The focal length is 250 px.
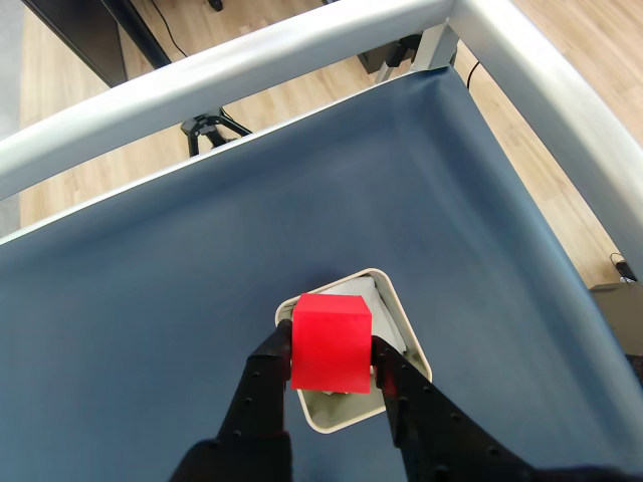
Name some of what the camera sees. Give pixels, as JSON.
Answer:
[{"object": "cube", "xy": [332, 341]}]

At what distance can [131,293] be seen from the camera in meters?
0.235
